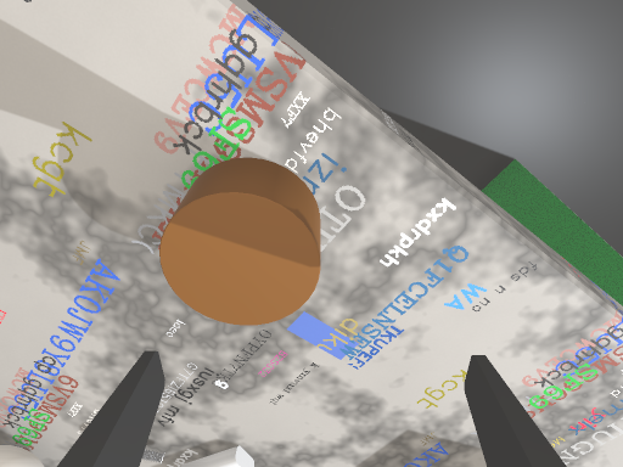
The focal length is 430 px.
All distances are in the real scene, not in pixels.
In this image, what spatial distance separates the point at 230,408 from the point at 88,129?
14.9 centimetres

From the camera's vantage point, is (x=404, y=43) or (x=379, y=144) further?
(x=404, y=43)

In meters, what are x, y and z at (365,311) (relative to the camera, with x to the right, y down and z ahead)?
(0.023, 0.034, 0.186)

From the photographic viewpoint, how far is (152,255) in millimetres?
173

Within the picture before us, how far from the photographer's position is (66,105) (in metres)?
0.14

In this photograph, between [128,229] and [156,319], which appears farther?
[156,319]

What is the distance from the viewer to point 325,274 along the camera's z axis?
176 mm

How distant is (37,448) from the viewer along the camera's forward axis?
0.24m

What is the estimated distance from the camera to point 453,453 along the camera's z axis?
236mm

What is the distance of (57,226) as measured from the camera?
167mm

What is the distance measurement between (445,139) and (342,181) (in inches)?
33.58

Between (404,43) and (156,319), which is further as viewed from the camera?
(404,43)

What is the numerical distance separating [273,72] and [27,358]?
17.8 cm

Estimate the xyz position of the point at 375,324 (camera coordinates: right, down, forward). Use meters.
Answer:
(0.028, 0.040, 0.189)

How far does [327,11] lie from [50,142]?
0.78 meters

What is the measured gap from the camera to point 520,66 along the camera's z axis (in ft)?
2.82

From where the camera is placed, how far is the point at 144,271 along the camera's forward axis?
177 mm
